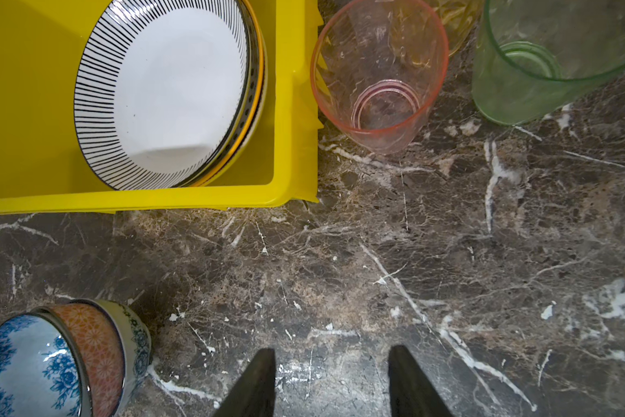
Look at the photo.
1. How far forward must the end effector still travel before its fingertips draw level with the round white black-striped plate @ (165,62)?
approx. 26.4 centimeters
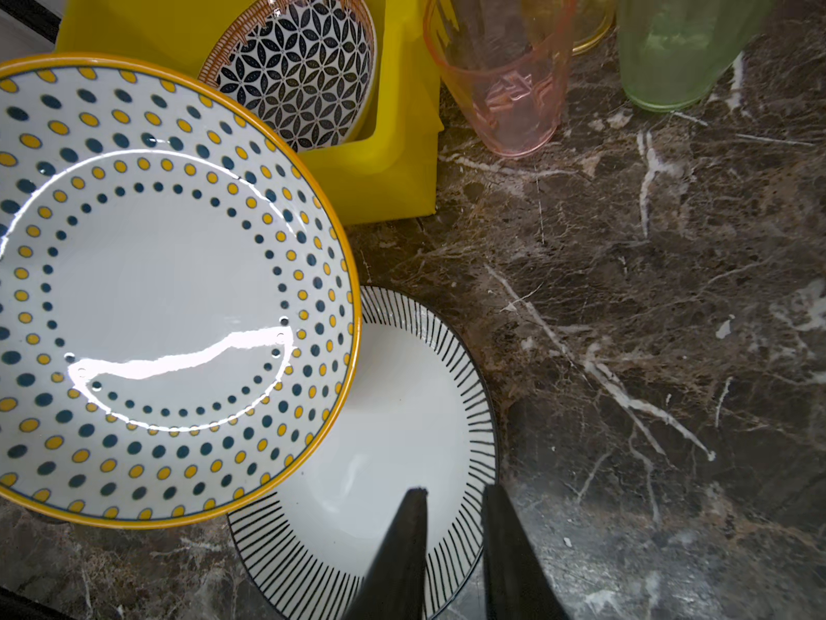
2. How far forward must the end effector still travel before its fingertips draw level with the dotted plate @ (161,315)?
approx. 10.4 centimeters
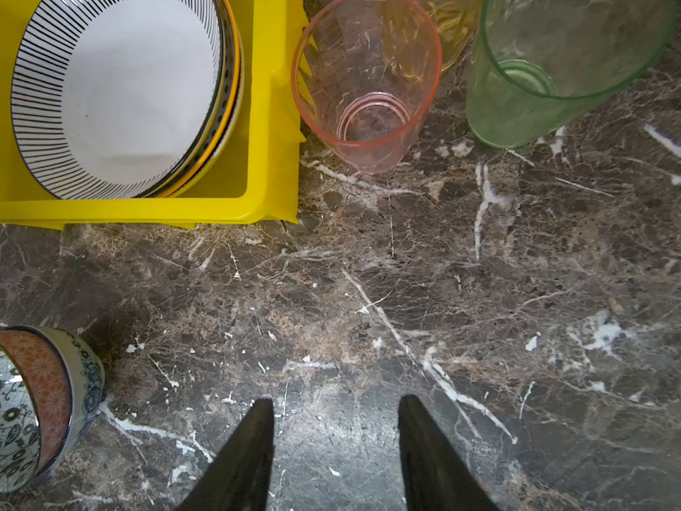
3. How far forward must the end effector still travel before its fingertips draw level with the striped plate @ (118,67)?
approx. 25.5 centimeters
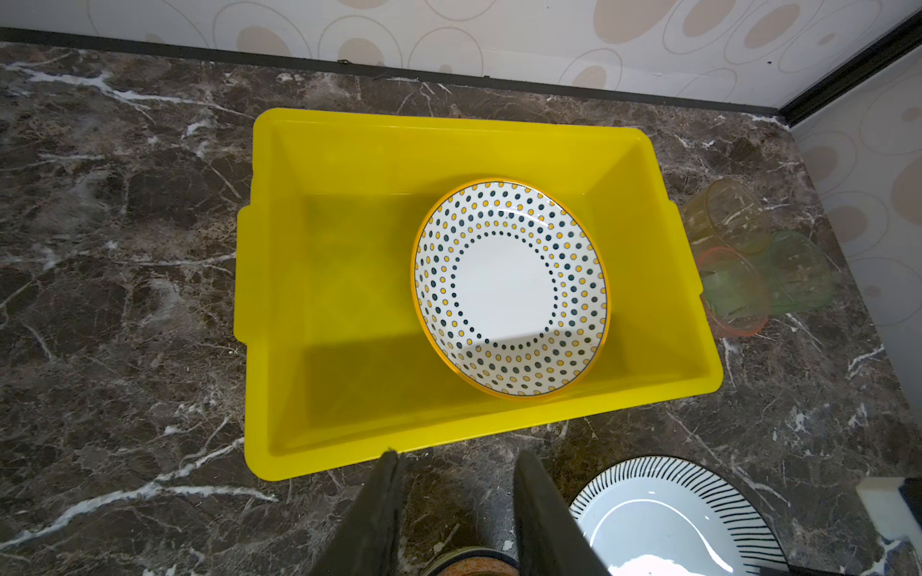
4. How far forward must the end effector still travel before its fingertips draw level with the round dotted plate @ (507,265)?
approx. 25.0 centimeters
